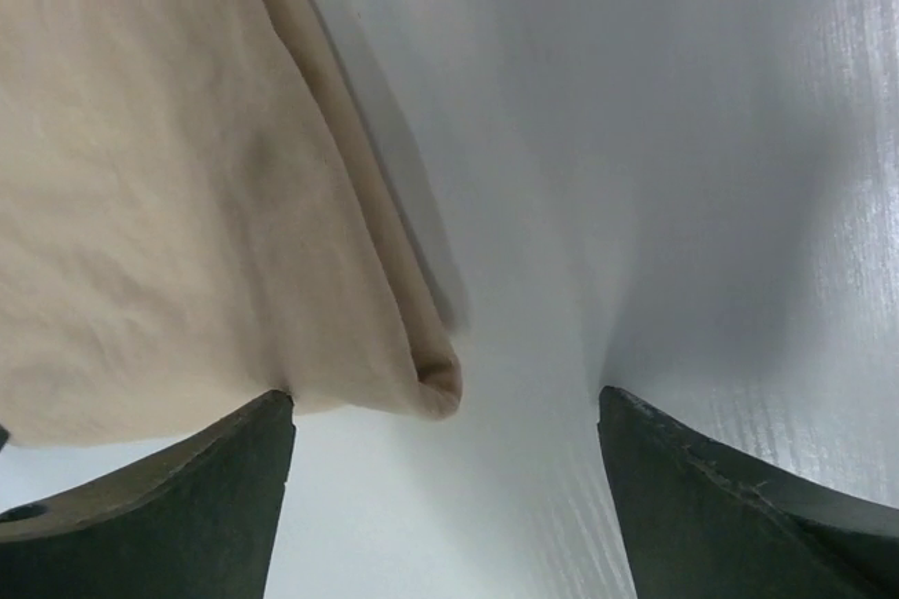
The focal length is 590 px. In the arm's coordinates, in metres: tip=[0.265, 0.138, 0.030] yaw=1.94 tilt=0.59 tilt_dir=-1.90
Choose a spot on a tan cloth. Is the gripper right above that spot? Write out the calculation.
Tan cloth: pixel (136, 258)
Going straight down, the gripper lands at: (471, 371)
Offset right in the image ≈ -0.108 m
Offset up in the image ≈ 0.018 m
Image right, in the arm's axes = (cos(yaw), sin(yaw)) = (cos(1.94), sin(1.94)) = (-0.361, 0.933)
Image up, in the arm's axes = (-sin(yaw), cos(yaw)) = (-0.933, -0.361)
Move = offset right × image right + offset up × image up = -0.108 × (-0.361, 0.933) + 0.018 × (-0.933, -0.361) = (0.022, -0.107) m
Target = tip + move = (0.265, 0.138) + (0.022, -0.107) = (0.287, 0.031) m
Length of the move = √(0.022² + (-0.107)²) = 0.109 m
Lined up (within 0.02 m)? 0.109 ≥ 0.02, so no
